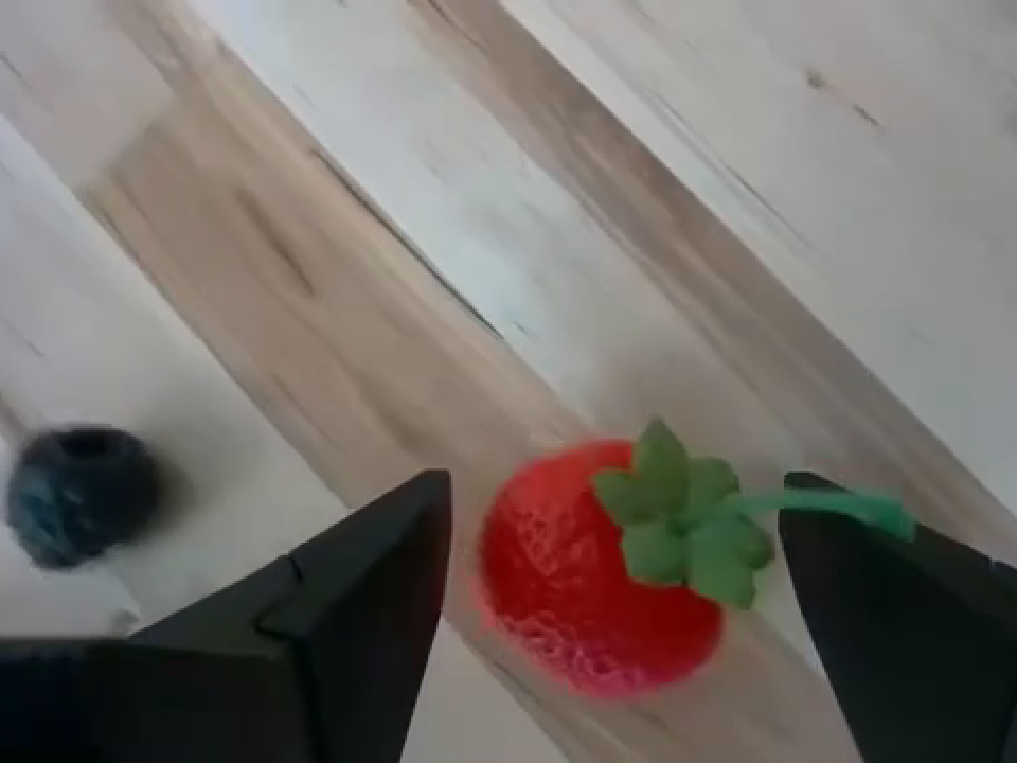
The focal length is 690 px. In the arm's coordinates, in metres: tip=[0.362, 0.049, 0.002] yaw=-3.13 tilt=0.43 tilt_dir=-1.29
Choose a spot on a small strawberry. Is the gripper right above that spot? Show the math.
Small strawberry: pixel (621, 543)
Going straight down, the gripper lands at: (632, 508)
Gap right in the image ≈ -0.001 m
Gap up in the image ≈ -0.002 m
Image right, in the arm's axes = (cos(yaw), sin(yaw)) = (cos(-3.13), sin(-3.13)) = (-1.000, -0.012)
Image up, in the arm's axes = (-sin(yaw), cos(yaw)) = (0.012, -1.000)
Move = gap right * image right + gap up * image up = -0.001 * (-1.000, -0.012) + (-0.002) * (0.012, -1.000) = (0.001, 0.002) m
Target = tip + move = (0.362, 0.049) + (0.001, 0.002) = (0.363, 0.051) m
Length of the move = sqrt(0.001^2 + 0.002^2) = 0.002 m
Lined up (within 0.02 m)? 0.002 < 0.02, so yes
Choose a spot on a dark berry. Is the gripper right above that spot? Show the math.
Dark berry: pixel (85, 484)
Going straight down, the gripper lands at: (632, 508)
Gap right in the image ≈ -0.093 m
Gap up in the image ≈ 0.003 m
Image right, in the arm's axes = (cos(yaw), sin(yaw)) = (cos(-3.13), sin(-3.13)) = (-1.000, -0.012)
Image up, in the arm's axes = (-sin(yaw), cos(yaw)) = (0.012, -1.000)
Move = gap right * image right + gap up * image up = -0.093 * (-1.000, -0.012) + 0.003 * (0.012, -1.000) = (0.093, -0.002) m
Target = tip + move = (0.362, 0.049) + (0.093, -0.002) = (0.455, 0.047) m
Length of the move = sqrt(0.093^2 + (-0.002)^2) = 0.093 m
Lined up (within 0.02 m)? 0.093 >= 0.02, so no
